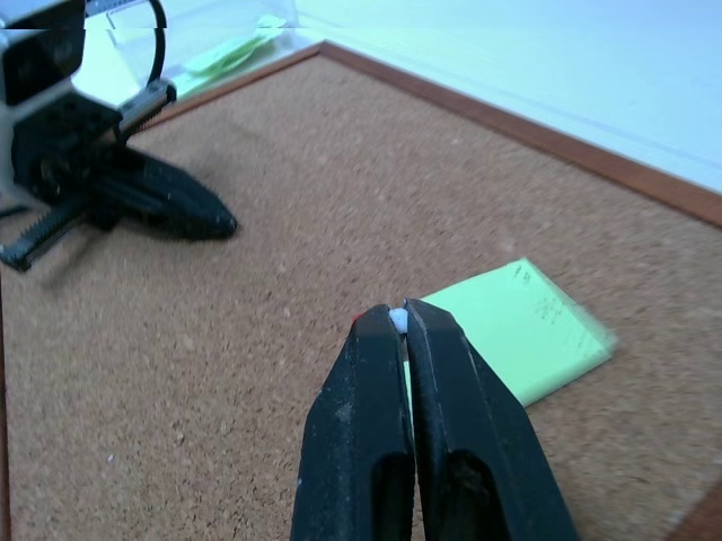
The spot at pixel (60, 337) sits 19.0 cm from the camera.
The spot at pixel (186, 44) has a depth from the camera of 44.9 cm.
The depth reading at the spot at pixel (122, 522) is 13.1 cm.
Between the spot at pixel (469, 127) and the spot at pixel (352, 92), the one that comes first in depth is the spot at pixel (469, 127).
